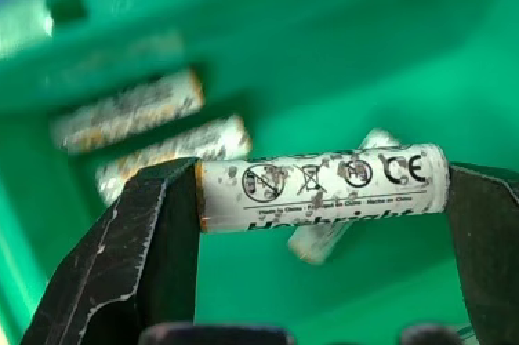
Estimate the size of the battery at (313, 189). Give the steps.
True size ~ 5.0 cm
Edges: (199, 198), (449, 179)
Apparent size = sqrt((449 - 199)**2 + (198 - 179)**2) = 251 px
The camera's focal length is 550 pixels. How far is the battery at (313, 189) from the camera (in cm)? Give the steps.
Depth = focal length * true size / apparent size = 550 * 5.0 / 251 = 11.0 cm
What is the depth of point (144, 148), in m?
0.162
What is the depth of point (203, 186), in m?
0.108
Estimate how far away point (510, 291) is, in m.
0.080
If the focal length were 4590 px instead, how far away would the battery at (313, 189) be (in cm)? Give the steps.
Depth = focal length * true size / apparent size = 4590 * 5.0 / 251 = 91.4 cm
